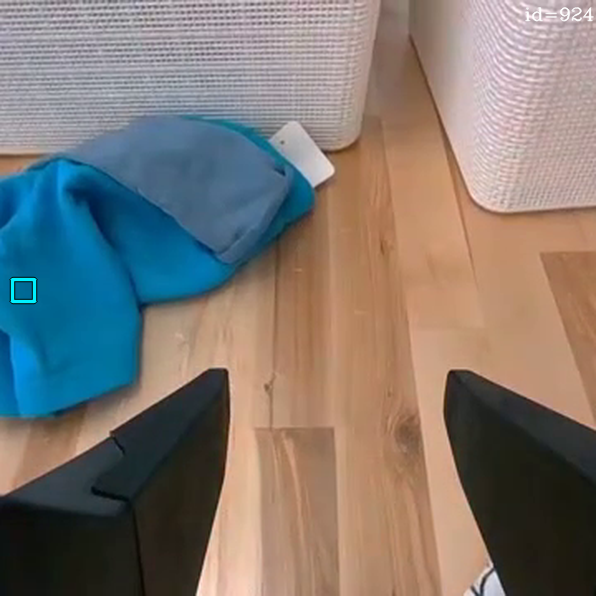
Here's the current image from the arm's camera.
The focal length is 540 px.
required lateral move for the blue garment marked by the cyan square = left
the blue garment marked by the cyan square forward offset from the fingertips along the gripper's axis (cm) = 16
